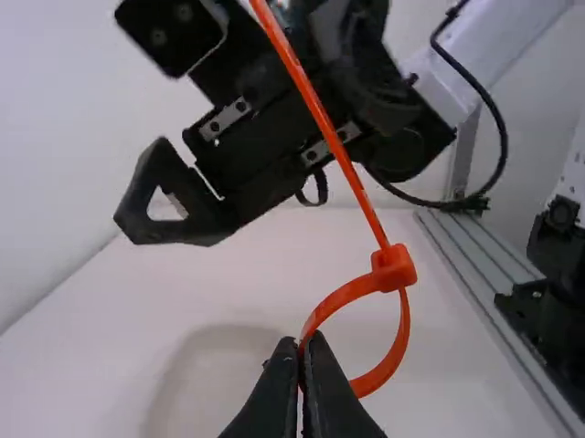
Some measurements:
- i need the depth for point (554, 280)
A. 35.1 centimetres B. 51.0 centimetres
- A
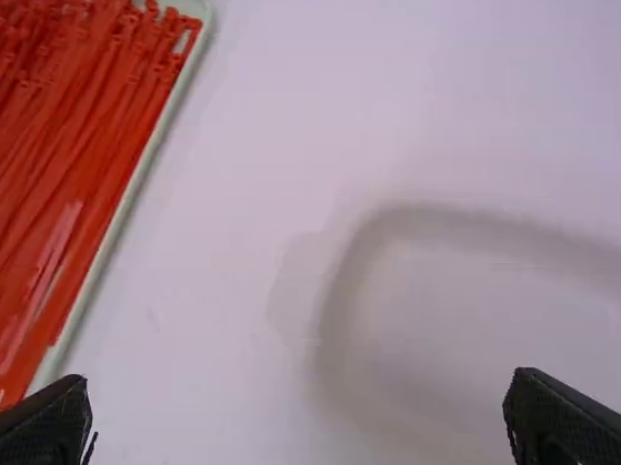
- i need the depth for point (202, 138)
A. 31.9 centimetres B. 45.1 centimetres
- A
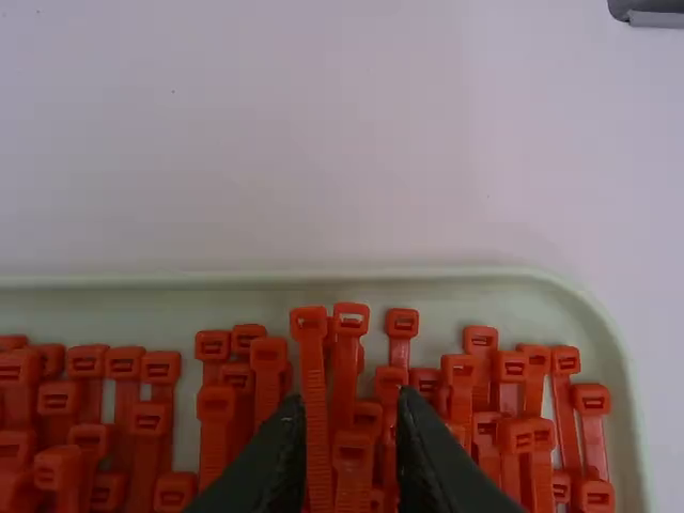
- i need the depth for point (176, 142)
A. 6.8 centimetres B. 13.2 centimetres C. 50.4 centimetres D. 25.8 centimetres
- B
